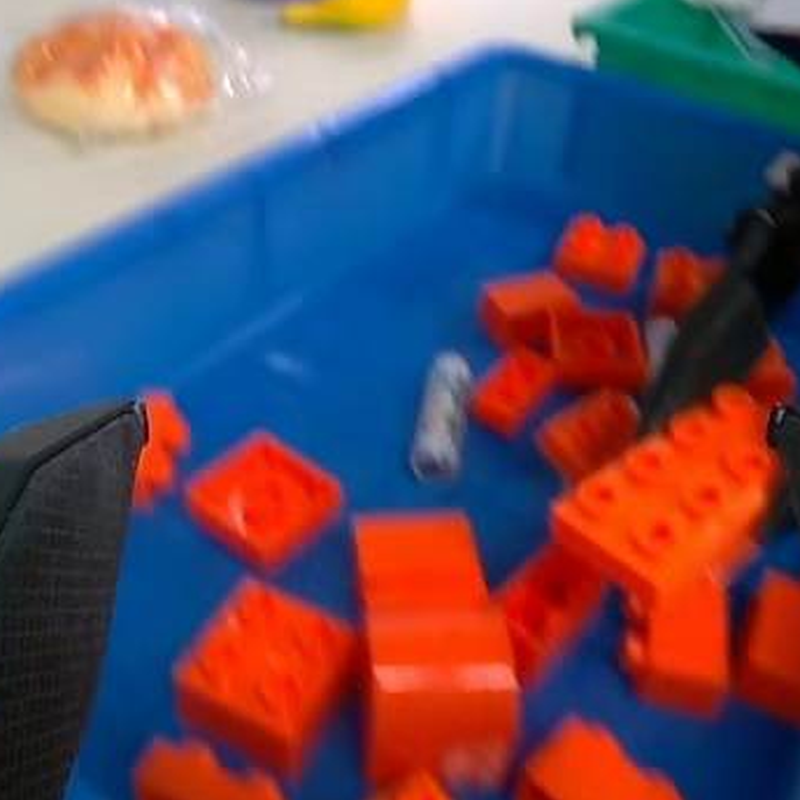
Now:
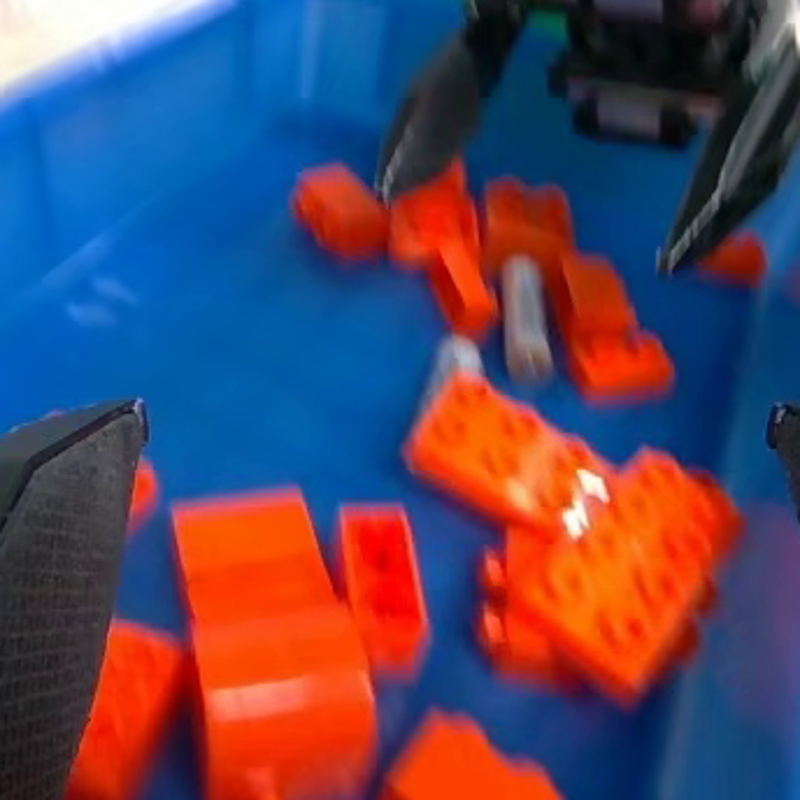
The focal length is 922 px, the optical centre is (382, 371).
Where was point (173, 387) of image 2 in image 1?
[361, 418]
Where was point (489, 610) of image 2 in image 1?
[632, 636]
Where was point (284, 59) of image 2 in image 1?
[478, 135]
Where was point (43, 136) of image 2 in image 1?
[266, 199]
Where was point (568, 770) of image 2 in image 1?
[697, 789]
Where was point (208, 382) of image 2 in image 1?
[392, 416]
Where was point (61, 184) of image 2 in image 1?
[279, 240]
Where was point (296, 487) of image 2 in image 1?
[462, 510]
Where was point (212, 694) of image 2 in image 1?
[378, 671]
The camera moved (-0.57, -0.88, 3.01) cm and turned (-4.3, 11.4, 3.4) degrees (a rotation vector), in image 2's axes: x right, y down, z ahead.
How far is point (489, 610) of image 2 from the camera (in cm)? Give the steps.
In image 1: (632, 636)
Lens distortion: small
Without the rotation = (632, 636) rotated by (4.3, -11.4, -3.4) degrees = (452, 546)
Disparity in y = 546 - 610 = -64 px
Pixels from centre = 546 - 371 = 175 px
Depth = (focal length × move down - pixels from centre × move ahead) / disparity = (922 × (-0.88) - 175 × 3.01) / (-64) = (-811.36 - 526.75) / (-64) = -1338.11 / (-64) = 20.9 cm
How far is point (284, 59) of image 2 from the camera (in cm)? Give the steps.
In image 1: (478, 135)
Lens distortion: small
Without the rotation = (478, 135) rotated by (4.3, -11.4, -3.4) degrees = (277, 59)
Disparity in x = 277 - 284 = -7 px, too small to triangulate
Estimated depth ≈ 36.9 cm
